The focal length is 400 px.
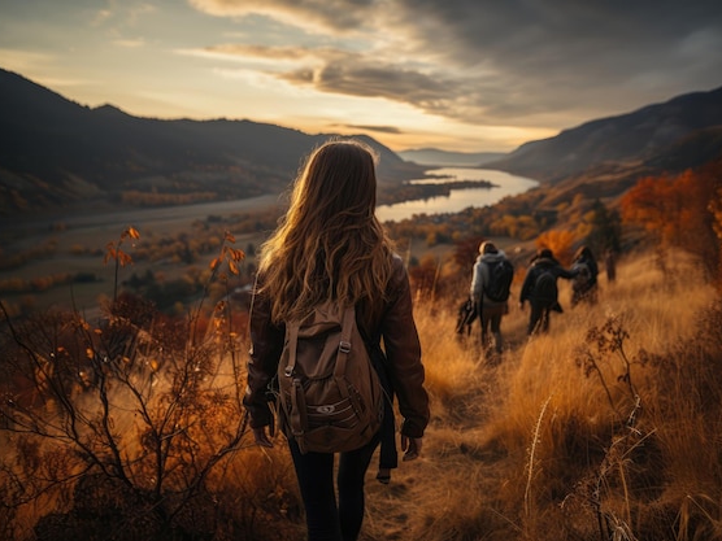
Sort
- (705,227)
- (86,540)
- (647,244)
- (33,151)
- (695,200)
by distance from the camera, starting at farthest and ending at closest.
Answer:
(33,151) → (647,244) → (695,200) → (705,227) → (86,540)

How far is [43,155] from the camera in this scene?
2361 inches

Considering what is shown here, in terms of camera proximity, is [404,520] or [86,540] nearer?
[86,540]

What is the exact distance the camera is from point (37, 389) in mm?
2120

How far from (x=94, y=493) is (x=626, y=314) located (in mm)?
5764

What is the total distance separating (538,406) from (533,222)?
2720 inches

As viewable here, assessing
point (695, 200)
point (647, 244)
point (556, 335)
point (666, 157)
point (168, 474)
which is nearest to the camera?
point (168, 474)

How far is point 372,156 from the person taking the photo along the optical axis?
1683 millimetres

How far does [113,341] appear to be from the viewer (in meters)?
2.35

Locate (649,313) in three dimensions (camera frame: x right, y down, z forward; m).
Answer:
(4.02, 0.59, 5.47)

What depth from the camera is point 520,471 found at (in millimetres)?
2403

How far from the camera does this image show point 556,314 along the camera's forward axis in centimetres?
831

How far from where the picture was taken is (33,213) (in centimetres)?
5080

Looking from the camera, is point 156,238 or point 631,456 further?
point 156,238

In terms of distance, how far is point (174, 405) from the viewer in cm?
216

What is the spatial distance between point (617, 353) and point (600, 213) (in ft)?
107

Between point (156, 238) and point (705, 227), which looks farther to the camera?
point (156, 238)

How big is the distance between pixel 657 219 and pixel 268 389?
150ft

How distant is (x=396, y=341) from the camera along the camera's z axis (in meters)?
1.58

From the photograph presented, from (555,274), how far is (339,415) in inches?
224

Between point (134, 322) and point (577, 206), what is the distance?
3149 inches

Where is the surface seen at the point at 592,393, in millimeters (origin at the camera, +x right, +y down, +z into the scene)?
(1657, 880, 2824)

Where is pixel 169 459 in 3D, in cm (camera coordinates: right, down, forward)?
(-114, 113, 243)
